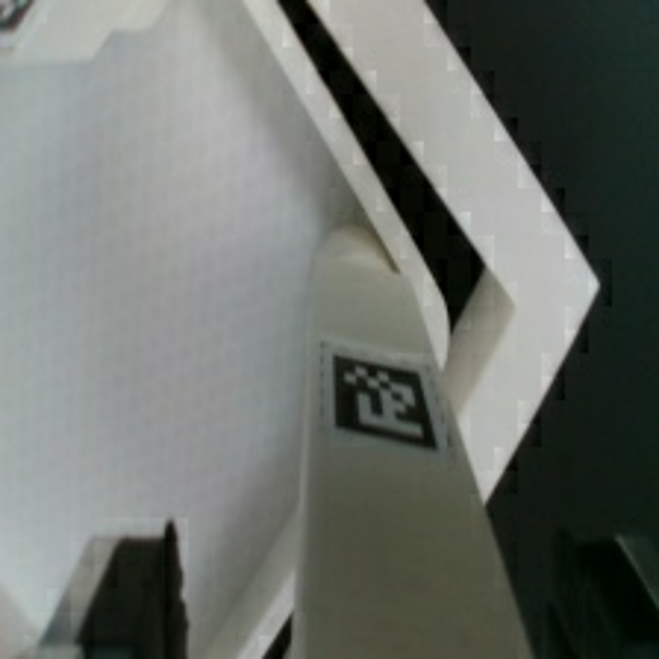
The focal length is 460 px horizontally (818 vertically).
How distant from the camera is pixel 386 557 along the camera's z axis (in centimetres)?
6.8

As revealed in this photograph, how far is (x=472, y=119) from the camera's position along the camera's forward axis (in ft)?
0.458

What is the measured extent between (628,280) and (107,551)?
185 millimetres

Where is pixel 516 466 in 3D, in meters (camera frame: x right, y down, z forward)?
(0.076, 0.033, 0.194)

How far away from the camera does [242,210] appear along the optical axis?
169mm

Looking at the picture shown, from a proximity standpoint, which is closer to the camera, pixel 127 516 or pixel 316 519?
pixel 316 519

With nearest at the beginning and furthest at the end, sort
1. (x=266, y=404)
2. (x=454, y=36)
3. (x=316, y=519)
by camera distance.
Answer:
(x=316, y=519) < (x=454, y=36) < (x=266, y=404)

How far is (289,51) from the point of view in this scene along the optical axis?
138 mm

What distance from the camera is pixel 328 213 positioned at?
17.0 cm

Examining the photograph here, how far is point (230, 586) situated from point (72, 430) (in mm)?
72

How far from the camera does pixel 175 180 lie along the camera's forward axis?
0.167 m

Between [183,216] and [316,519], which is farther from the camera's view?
[183,216]

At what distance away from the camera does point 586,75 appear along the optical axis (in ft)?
0.545

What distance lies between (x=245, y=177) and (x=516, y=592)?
152mm

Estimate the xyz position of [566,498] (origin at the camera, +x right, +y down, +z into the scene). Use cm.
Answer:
(9.8, 4.1, 19.6)

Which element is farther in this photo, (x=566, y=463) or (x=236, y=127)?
(x=566, y=463)

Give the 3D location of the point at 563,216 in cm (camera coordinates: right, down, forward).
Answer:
(8.6, -2.3, 17.4)

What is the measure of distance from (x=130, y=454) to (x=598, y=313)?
18.7cm

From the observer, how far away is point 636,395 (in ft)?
0.618

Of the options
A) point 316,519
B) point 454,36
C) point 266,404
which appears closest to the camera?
point 316,519

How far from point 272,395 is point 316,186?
49 mm

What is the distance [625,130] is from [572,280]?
48 millimetres

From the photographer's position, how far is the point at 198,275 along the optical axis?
173 millimetres
